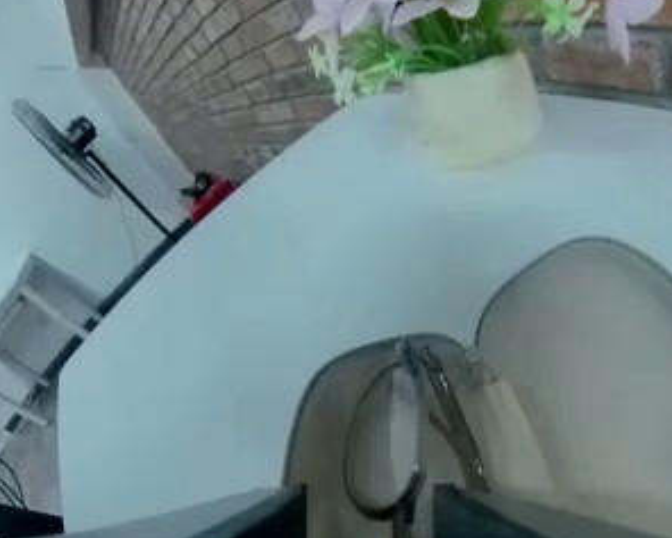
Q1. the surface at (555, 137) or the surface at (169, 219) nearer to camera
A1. The surface at (555, 137)

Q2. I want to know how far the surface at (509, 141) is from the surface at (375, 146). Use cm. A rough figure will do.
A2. Approx. 16 centimeters

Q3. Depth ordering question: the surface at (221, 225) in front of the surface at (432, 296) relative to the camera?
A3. No

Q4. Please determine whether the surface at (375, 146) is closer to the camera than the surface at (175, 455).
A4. No

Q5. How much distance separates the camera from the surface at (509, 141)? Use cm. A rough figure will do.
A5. Approx. 25 centimeters

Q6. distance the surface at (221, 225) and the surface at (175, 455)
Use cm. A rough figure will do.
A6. Approx. 28 centimeters

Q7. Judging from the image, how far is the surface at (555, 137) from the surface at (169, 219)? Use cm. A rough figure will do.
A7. Approx. 287 centimeters

